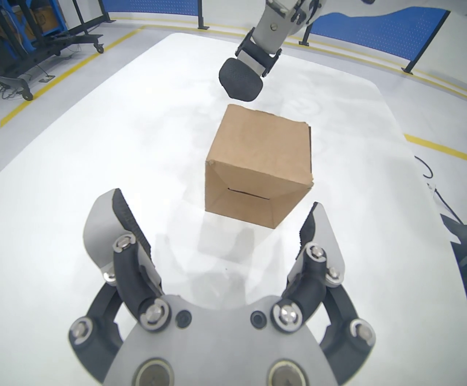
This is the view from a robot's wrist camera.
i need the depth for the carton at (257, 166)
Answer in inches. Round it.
5 in

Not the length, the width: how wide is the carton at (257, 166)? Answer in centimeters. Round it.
8 cm

